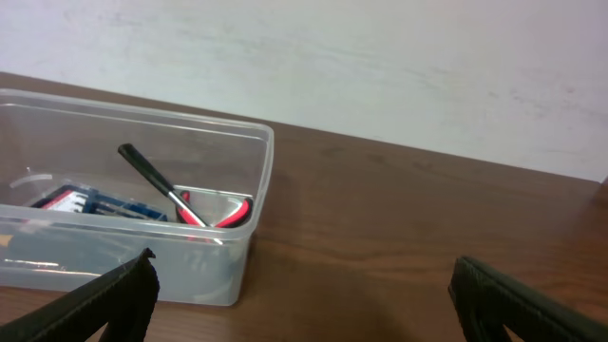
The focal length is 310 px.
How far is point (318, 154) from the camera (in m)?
0.533
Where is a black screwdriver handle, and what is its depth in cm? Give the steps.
Pixel: (127, 150)
Opposite edges: (122, 145), (169, 192)
Apparent span = sqrt((169 - 122)^2 + (192 - 145)^2) = 66 px
Real span ≈ 7.1 cm
Depth = focal length * real span / apparent span = 310 * 7.1 / 66 = 33.3 cm
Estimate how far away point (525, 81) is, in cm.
51.8
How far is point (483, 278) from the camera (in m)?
0.080
